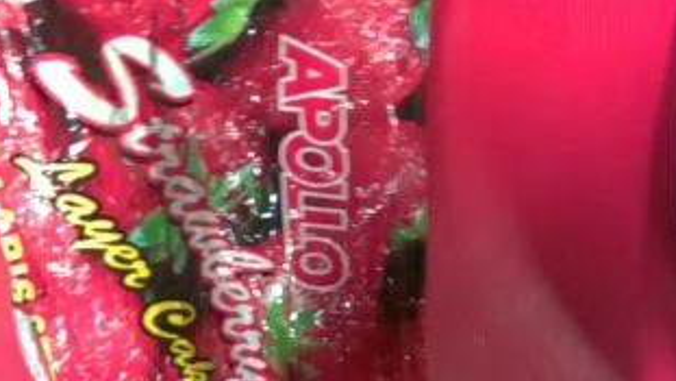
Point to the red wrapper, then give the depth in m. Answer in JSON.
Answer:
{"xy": [196, 238], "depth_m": 0.075}

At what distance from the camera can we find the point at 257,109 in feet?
0.241

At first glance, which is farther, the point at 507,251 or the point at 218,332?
the point at 507,251

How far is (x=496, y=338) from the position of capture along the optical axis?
112 millimetres

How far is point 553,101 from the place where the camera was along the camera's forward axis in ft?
0.335

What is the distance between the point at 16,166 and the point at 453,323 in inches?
2.69

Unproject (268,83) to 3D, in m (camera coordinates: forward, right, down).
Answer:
(0.073, -0.007, -0.011)

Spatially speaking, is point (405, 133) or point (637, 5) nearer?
point (405, 133)

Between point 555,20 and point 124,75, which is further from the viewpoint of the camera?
point 555,20

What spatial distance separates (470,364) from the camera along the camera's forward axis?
0.368 ft

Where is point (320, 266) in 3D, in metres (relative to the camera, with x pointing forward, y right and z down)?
(0.079, -0.002, 0.009)

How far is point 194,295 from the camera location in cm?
7.6

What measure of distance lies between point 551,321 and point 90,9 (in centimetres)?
8.2

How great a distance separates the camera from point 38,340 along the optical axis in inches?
2.91

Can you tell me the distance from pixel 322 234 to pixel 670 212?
60 mm

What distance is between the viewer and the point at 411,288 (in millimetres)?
84

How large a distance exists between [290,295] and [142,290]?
16 millimetres

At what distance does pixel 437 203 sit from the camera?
102 millimetres
